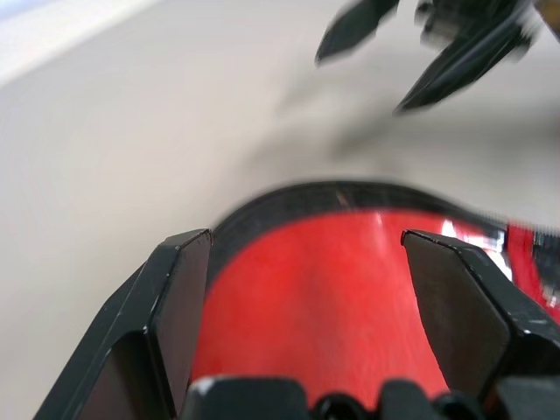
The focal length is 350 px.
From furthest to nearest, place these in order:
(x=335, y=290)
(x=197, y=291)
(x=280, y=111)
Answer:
(x=280, y=111) > (x=335, y=290) > (x=197, y=291)

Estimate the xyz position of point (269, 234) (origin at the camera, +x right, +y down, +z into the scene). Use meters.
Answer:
(-0.006, 0.013, 0.194)

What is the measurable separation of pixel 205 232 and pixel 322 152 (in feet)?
0.532

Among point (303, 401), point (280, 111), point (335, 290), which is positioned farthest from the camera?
point (280, 111)

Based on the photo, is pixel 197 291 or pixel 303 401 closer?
pixel 303 401

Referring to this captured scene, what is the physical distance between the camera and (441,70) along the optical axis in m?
0.165

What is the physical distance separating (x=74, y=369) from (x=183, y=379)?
2.1 cm

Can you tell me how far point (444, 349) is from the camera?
0.253 feet

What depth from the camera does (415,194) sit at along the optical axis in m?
0.209

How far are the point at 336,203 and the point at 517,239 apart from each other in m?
0.101

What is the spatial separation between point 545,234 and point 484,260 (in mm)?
148

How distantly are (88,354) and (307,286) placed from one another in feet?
0.424

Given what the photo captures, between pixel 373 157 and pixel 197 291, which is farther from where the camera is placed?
pixel 373 157

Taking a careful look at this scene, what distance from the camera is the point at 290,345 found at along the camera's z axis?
0.161 metres

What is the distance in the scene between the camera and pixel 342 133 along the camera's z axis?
0.256 metres

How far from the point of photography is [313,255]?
0.188 metres

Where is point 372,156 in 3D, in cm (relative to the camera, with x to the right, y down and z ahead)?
(6.4, -3.9, 24.1)

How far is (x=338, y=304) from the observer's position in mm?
172

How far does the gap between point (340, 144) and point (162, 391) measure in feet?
0.700

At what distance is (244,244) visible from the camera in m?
0.192

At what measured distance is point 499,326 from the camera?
61 mm

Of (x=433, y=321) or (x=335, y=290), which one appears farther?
(x=335, y=290)

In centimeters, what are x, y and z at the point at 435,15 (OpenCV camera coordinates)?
(9.4, -11.9, 20.6)
